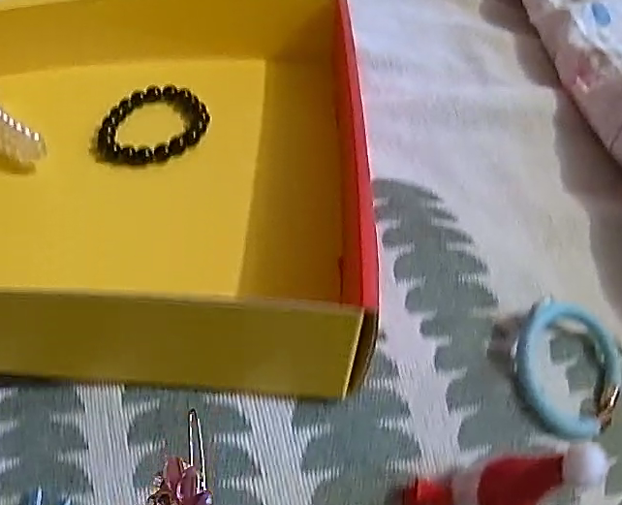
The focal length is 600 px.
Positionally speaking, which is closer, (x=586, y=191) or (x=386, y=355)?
(x=386, y=355)

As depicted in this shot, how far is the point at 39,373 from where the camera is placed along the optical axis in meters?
0.222

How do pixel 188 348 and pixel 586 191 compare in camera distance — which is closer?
pixel 188 348

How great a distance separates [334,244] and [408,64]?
186mm

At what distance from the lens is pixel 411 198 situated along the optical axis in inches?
12.27

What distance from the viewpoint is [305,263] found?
0.270m

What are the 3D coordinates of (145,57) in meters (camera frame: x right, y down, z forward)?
(-0.106, -0.138, 0.390)

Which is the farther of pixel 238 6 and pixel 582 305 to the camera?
pixel 238 6

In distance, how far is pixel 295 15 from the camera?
0.372m

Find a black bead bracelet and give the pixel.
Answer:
(153, 123)

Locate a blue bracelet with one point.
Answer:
(565, 364)

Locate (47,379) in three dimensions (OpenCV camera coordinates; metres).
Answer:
(-0.111, 0.052, 0.233)

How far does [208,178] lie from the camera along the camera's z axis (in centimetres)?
30.3

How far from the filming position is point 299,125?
34.0 cm

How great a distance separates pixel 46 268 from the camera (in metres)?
0.260

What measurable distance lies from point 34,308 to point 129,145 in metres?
0.138

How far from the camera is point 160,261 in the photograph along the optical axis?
264mm

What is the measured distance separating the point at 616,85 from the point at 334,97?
184 mm

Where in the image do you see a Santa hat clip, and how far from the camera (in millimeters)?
(502, 488), 189 millimeters

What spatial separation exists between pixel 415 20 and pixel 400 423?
32.9 centimetres

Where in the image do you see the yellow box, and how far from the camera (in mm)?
(38, 340), 206 mm
